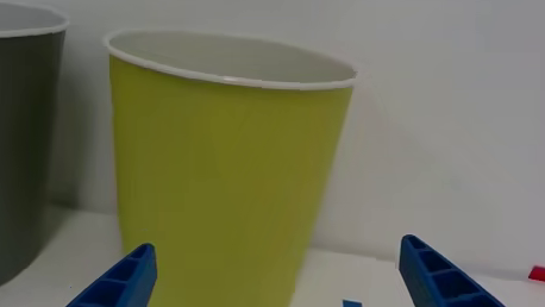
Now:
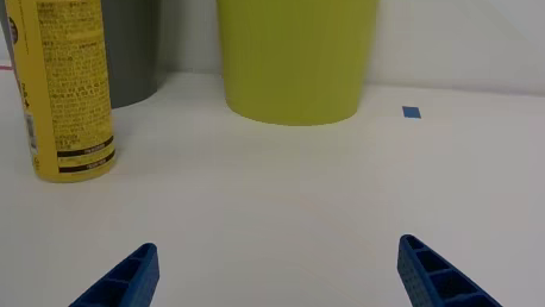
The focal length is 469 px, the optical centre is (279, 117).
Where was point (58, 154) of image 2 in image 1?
out of view
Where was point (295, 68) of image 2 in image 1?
[208, 283]
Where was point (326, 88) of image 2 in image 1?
[247, 304]
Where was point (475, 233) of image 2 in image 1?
out of view
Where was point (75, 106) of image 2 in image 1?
out of view
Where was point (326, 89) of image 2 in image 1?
[247, 305]
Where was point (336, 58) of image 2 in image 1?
[262, 271]
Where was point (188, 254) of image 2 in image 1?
out of view
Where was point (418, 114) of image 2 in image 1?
out of view
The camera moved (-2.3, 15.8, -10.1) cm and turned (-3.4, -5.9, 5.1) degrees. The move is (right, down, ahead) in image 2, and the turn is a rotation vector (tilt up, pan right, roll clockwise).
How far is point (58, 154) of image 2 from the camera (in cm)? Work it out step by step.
Same point in image 1: out of view, so can't triangulate
Depth by eye ≈ 34.9 cm
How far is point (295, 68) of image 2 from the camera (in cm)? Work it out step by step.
Same point in image 1: (208, 283)
Lens distortion: small
Corrected for the turn = (208, 283) rotated by (3.4, 5.9, -5.1) degrees = (271, 254)
Parallax in y = 254 - 68 = 186 px
Pixels from centre = 254 - 117 = 137 px
Depth = (focal length × move down - pixels from centre × move ahead) / parallax = (469 × 15.8 - 137 × (-10.1)) / 186 = (7410.2 - (-1383.7)) / 186 = 8793.9 / 186 = 47.3 cm
